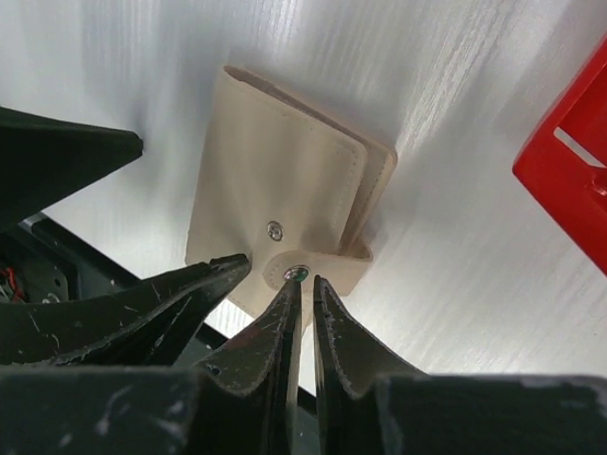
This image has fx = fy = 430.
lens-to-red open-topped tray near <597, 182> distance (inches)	3.6
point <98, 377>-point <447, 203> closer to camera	point <98, 377>
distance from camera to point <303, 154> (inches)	6.0
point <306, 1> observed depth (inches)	6.1
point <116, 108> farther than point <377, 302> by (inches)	1.3
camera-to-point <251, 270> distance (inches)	7.6
